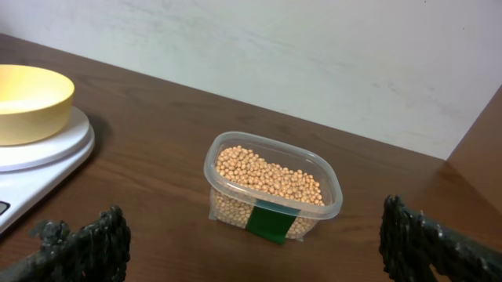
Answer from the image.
(1) Is the pale-yellow bowl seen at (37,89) to the gripper's left or to its right?
Options: left | right
Solution: left
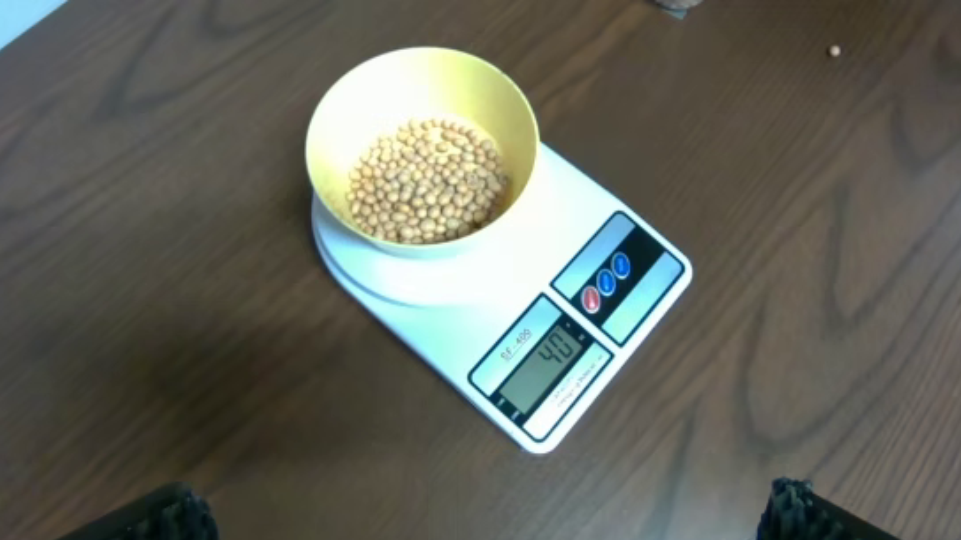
(2) Is the bowl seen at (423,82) to the gripper's left or to its right?
Options: right | left
Solution: left
